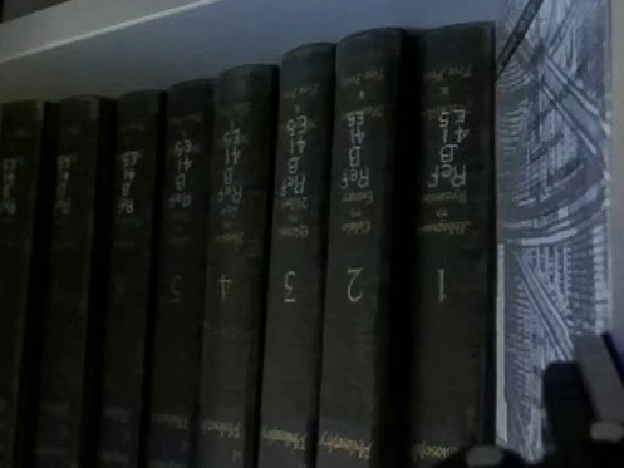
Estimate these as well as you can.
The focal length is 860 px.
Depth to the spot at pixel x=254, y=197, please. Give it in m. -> Maybe 0.498 metres.
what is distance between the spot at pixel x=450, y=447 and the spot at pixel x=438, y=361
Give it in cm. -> They're about 4.0 centimetres apart.
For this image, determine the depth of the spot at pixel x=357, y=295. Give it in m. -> 0.424 metres from the camera.
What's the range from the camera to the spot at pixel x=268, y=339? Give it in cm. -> It's about 46.9 centimetres away.
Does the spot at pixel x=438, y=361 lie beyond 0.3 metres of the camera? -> Yes.
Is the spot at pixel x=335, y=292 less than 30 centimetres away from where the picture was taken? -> No.
